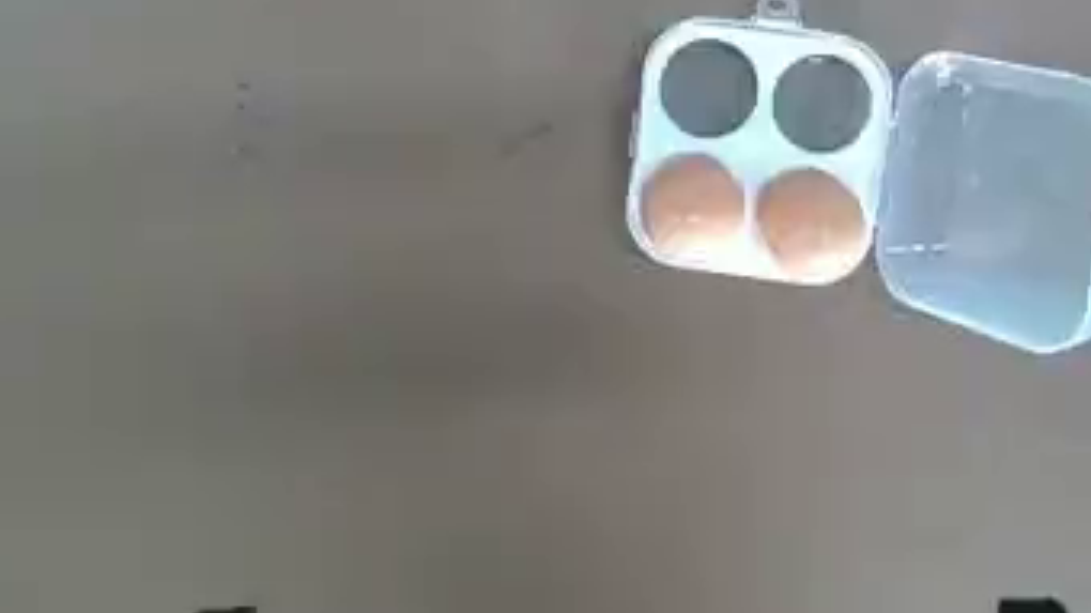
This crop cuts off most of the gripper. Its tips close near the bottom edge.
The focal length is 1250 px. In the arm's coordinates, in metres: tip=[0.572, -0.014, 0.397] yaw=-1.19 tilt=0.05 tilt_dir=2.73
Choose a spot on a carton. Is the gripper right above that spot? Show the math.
Carton: pixel (762, 146)
Going straight down, the gripper lands at: (723, 179)
Error right in the image: about 0.016 m
Error up in the image: about 0.012 m
Image right, in the arm's axes = (cos(yaw), sin(yaw)) = (cos(-1.19), sin(-1.19)) = (0.372, -0.928)
Image up, in the arm's axes = (-sin(yaw), cos(yaw)) = (0.928, 0.372)
Move = error right * image right + error up * image up = 0.016 * (0.372, -0.928) + 0.012 * (0.928, 0.372) = (0.017, -0.010) m
Target = tip + move = (0.572, -0.014) + (0.017, -0.010) = (0.589, -0.024) m
Distance to move = sqrt(0.017^2 + (-0.010)^2) = 0.01972 m
Lined up (within 0.02 m)? 0.01972 < 0.02, so yes
